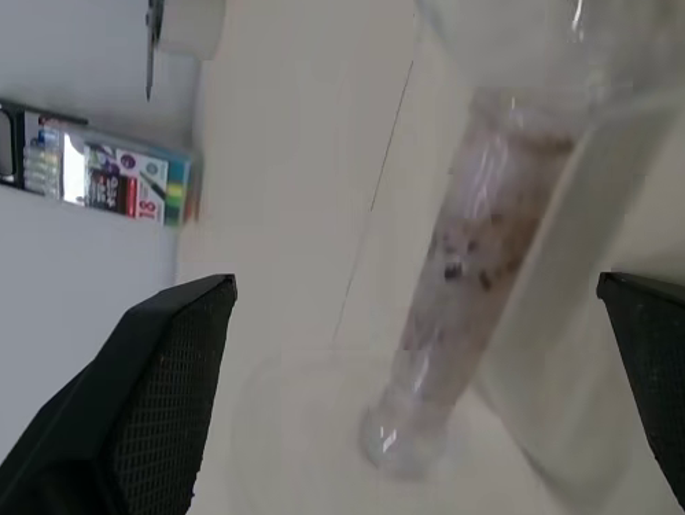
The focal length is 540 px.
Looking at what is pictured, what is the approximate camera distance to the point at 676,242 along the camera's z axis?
3.56 inches

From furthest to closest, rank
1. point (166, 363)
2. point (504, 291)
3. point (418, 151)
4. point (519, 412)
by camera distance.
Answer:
point (418, 151), point (519, 412), point (504, 291), point (166, 363)

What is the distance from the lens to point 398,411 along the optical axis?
0.355 ft

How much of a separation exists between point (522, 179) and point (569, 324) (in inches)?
1.80

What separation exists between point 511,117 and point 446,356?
0.044m

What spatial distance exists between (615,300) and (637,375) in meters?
0.015

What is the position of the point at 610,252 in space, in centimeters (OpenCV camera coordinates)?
(5.2, -0.1, 10.2)

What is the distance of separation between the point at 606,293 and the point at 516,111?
0.044 m

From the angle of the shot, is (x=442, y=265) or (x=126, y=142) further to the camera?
(x=126, y=142)

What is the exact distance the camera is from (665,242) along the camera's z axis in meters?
0.092

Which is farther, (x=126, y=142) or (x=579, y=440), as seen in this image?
(x=126, y=142)

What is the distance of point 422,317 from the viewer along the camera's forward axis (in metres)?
0.098

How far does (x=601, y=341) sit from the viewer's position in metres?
0.104

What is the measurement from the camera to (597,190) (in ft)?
0.340

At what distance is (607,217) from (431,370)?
0.147 feet

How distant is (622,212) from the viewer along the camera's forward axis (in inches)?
3.91

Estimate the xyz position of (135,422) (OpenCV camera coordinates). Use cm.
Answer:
(-2.3, 1.9, 6.2)

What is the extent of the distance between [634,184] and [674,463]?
0.048 meters

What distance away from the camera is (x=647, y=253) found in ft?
0.312

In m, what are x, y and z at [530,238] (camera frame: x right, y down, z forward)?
(0.030, -0.003, 0.085)

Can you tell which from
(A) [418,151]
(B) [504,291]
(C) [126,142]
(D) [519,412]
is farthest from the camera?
(C) [126,142]

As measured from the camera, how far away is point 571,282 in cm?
11.0

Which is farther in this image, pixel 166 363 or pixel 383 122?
pixel 383 122
